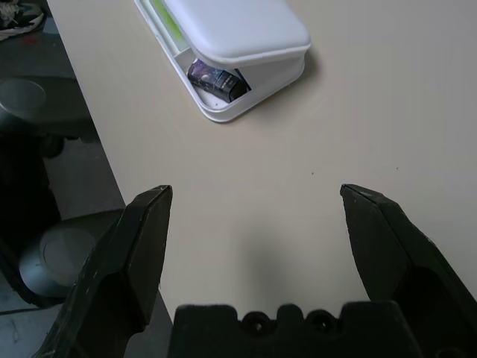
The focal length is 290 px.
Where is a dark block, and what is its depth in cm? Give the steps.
Location: (217, 79)
Edges: (189, 68), (242, 95)
Size in the image = sqrt((242 - 189)^2 + (95 - 68)^2) = 59 px
Physical size: about 4.6 cm
Distance from the camera = focal length * physical size / size in the image = 290 * 4.6 / 59 = 22.6 cm
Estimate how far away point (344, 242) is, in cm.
18.3
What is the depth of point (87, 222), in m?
0.38
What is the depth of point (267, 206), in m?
0.20
